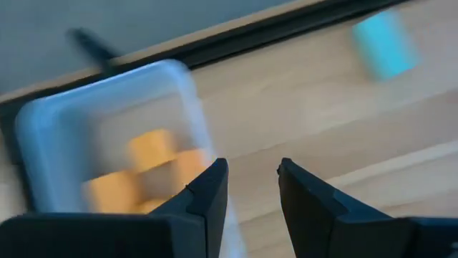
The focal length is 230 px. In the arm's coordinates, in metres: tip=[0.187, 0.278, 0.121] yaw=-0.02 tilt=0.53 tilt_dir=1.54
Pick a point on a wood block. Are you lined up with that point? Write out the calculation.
Wood block: at (189, 163)
Where the gripper would land: (241, 173)
Error right in the image: about -0.049 m
Error up in the image: about 0.008 m
Image right, in the arm's axes = (cos(yaw), sin(yaw)) = (cos(-0.02), sin(-0.02)) = (1.000, -0.020)
Image up, in the arm's axes = (-sin(yaw), cos(yaw)) = (0.020, 1.000)
Move = error right * image right + error up * image up = -0.049 * (1.000, -0.020) + 0.008 * (0.020, 1.000) = (-0.049, 0.009) m
New position = tip + move = (0.187, 0.278) + (-0.049, 0.009) = (0.138, 0.287) m
Distance to move = sqrt((-0.049)^2 + 0.009^2) = 0.050 m
Lined up (within 0.02 m)? 0.050 >= 0.02, so no
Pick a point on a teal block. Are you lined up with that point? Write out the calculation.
Teal block: at (385, 49)
Where the gripper would land: (241, 173)
Error right in the image: about 0.141 m
Error up in the image: about 0.118 m
Image right, in the arm's axes = (cos(yaw), sin(yaw)) = (cos(-0.02), sin(-0.02)) = (1.000, -0.020)
Image up, in the arm's axes = (-sin(yaw), cos(yaw)) = (0.020, 1.000)
Move = error right * image right + error up * image up = 0.141 * (1.000, -0.020) + 0.118 * (0.020, 1.000) = (0.143, 0.115) m
New position = tip + move = (0.187, 0.278) + (0.143, 0.115) = (0.330, 0.393) m
Distance to move = sqrt(0.143^2 + 0.115^2) = 0.184 m
Lined up (within 0.02 m)? 0.184 >= 0.02, so no
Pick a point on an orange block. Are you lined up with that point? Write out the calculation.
Orange block: at (152, 147)
Where the gripper would land: (241, 173)
Error right in the image: about -0.082 m
Error up in the image: about 0.022 m
Image right, in the arm's axes = (cos(yaw), sin(yaw)) = (cos(-0.02), sin(-0.02)) = (1.000, -0.020)
Image up, in the arm's axes = (-sin(yaw), cos(yaw)) = (0.020, 1.000)
Move = error right * image right + error up * image up = -0.082 * (1.000, -0.020) + 0.022 * (0.020, 1.000) = (-0.082, 0.024) m
New position = tip + move = (0.187, 0.278) + (-0.082, 0.024) = (0.105, 0.302) m
Distance to move = sqrt((-0.082)^2 + 0.024^2) = 0.085 m
Lined up (within 0.02 m)? 0.085 >= 0.02, so no
